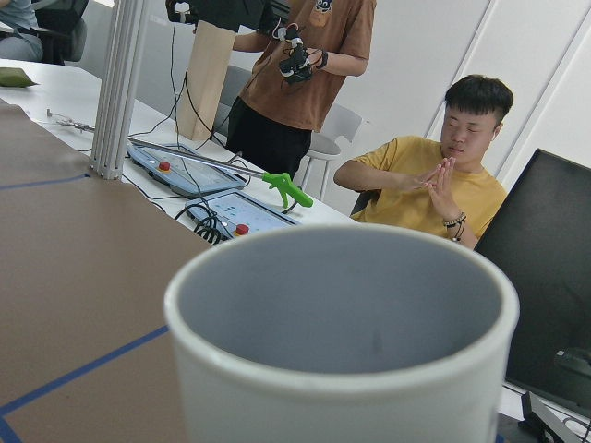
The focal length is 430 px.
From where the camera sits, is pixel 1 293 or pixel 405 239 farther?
pixel 1 293

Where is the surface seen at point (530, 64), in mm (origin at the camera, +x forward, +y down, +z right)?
(2088, -766, 1147)

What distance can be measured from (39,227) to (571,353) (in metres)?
0.791

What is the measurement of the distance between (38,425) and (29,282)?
0.684ft

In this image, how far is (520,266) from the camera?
0.566 m

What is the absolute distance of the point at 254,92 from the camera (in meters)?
1.769

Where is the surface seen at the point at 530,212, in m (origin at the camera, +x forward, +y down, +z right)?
(0.537, -0.009, 0.294)

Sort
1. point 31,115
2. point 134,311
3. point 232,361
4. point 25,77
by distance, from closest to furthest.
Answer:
point 232,361
point 134,311
point 31,115
point 25,77

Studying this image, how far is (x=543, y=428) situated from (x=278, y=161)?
4.490 feet

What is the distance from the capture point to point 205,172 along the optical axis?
122.9 cm

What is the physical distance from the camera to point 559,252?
0.548 m

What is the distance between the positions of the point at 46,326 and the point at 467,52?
2.294m

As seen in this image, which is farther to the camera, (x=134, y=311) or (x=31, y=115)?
(x=31, y=115)

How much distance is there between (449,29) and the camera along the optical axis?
2.215m

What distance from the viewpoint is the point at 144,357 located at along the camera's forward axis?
0.487 metres

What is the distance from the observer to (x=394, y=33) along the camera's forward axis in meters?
2.336

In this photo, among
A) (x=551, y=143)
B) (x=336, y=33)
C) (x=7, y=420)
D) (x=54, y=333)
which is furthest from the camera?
(x=551, y=143)

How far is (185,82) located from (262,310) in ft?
4.954

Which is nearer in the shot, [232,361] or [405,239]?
[232,361]

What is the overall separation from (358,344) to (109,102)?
77.4cm

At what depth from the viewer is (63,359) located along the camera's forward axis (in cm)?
45.0

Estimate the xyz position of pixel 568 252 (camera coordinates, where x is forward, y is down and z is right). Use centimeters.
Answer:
(54.5, 4.1, 34.8)

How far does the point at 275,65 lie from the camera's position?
5.656 feet
